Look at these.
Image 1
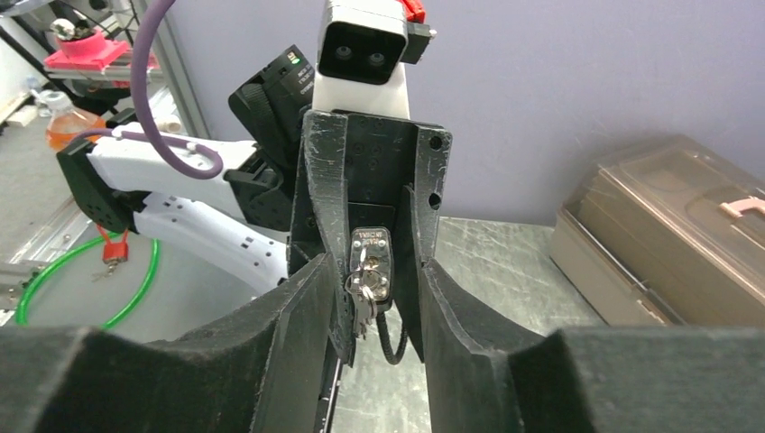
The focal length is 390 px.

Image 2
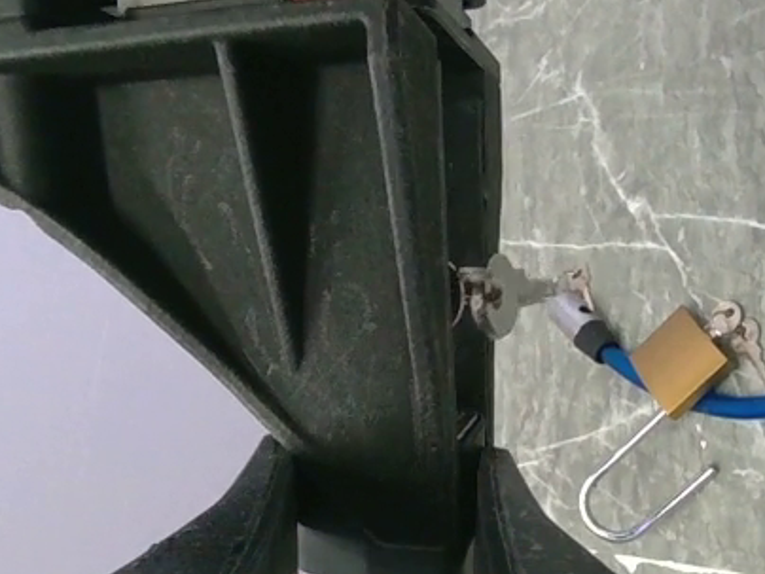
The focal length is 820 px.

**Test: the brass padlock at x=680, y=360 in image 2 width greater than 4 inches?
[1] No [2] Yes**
[1]

